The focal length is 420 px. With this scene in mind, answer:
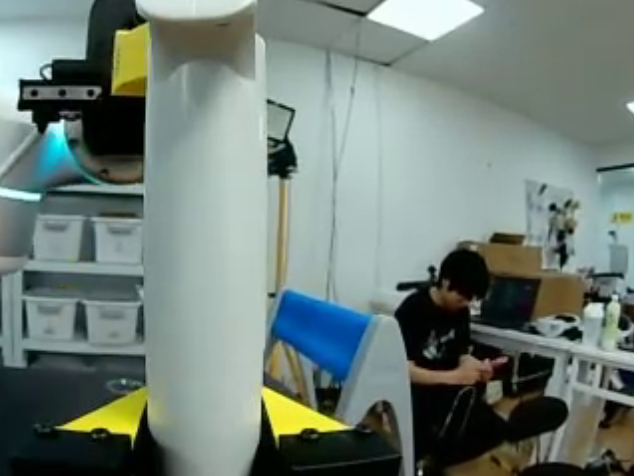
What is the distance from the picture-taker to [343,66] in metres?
3.15

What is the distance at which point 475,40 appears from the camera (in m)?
2.79

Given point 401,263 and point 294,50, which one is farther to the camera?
point 401,263

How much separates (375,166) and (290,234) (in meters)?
0.91

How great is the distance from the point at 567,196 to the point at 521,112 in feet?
4.04

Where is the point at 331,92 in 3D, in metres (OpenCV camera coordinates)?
(0.150, -1.094, 3.080)

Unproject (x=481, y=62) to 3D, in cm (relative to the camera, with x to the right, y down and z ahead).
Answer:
(146.1, -142.3, 314.6)

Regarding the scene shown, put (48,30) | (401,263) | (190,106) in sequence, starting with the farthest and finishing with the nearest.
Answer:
(401,263)
(48,30)
(190,106)

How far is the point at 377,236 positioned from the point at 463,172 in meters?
1.17

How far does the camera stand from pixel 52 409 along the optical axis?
626 mm

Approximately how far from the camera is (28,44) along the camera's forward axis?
6.890 feet

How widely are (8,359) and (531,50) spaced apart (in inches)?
161.05

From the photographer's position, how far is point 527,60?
2983 mm

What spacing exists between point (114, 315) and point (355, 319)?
1798 mm

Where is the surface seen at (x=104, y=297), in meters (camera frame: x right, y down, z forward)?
(-1.101, 0.321, 1.992)

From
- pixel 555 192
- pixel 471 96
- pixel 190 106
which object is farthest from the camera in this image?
pixel 555 192

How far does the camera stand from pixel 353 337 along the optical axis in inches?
16.09

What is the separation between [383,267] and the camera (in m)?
3.24

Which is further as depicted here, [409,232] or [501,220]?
[501,220]

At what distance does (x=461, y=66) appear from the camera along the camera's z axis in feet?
10.71

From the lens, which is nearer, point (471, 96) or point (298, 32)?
point (298, 32)

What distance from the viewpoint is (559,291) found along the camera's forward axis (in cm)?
305.9

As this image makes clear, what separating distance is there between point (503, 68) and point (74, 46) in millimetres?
3379
